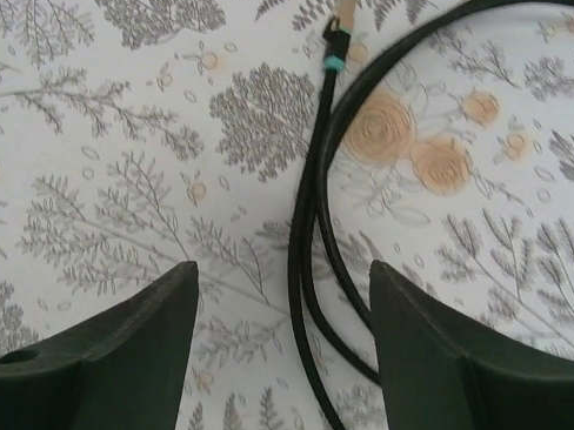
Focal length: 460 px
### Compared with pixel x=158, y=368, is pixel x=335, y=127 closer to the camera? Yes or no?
no

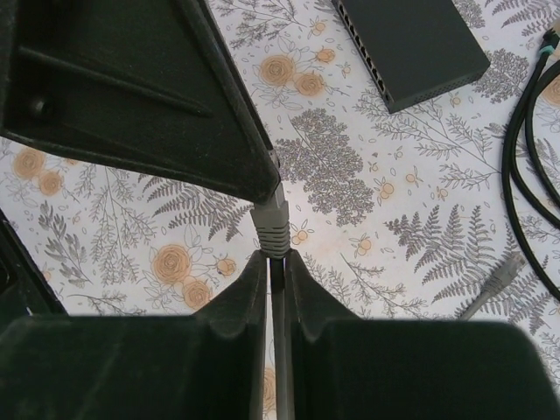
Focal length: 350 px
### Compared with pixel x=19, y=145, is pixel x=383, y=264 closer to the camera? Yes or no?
yes

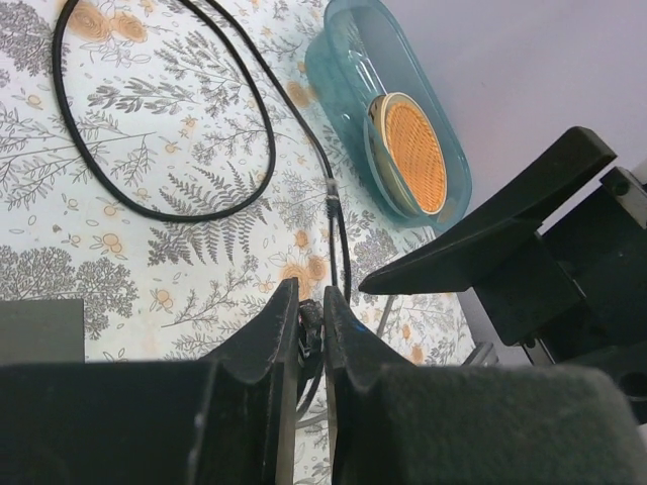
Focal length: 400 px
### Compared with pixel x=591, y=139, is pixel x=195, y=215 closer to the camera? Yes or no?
no

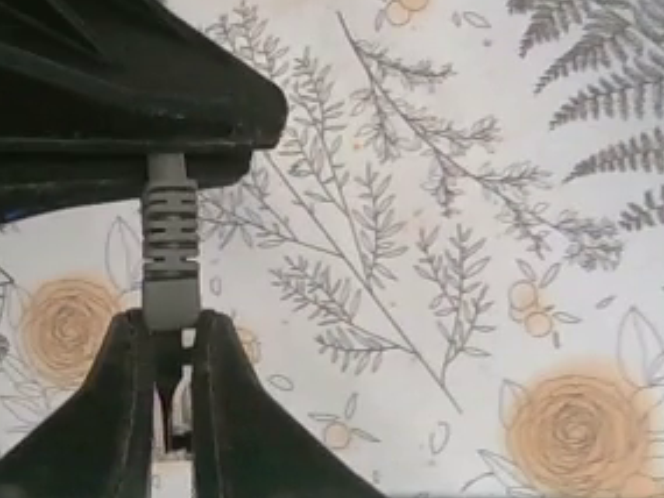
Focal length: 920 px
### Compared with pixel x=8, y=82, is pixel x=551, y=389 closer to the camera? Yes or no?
no

